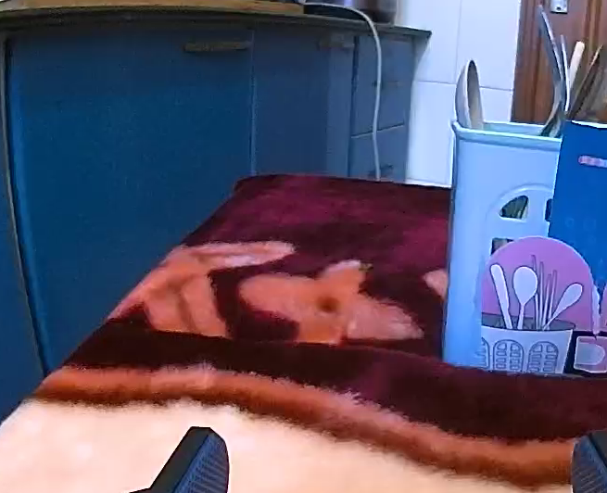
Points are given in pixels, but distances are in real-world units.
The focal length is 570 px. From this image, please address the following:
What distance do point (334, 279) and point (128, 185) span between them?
1.597 ft

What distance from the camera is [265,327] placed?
0.321 meters

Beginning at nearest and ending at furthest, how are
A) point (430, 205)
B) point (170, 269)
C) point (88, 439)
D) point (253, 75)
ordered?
point (88, 439), point (170, 269), point (430, 205), point (253, 75)

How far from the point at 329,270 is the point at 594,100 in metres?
0.186

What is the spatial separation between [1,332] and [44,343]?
0.230 ft

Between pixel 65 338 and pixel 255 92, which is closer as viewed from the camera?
pixel 65 338

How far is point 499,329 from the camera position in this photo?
0.247m

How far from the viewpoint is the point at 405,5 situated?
4.998 ft

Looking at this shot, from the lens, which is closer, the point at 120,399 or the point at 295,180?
the point at 120,399

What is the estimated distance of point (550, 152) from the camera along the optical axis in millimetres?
218

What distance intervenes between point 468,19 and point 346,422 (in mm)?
1480

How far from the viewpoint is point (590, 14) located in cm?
125.3

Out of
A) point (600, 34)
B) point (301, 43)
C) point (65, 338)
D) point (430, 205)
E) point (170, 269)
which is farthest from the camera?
point (600, 34)

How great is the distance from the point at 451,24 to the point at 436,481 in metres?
1.514

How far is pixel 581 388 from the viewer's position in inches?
8.94

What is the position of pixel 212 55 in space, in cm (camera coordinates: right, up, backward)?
(-14.5, 28.9, -83.1)

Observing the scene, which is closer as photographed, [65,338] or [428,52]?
[65,338]

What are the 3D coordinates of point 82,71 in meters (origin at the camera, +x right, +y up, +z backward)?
(-0.271, 0.209, -0.633)

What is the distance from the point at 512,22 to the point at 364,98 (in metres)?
0.491

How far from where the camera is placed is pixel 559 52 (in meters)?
0.250

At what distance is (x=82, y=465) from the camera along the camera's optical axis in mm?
192

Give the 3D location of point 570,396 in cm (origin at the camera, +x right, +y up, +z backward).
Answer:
(11.4, -6.4, -22.1)

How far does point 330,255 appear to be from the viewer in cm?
38.1
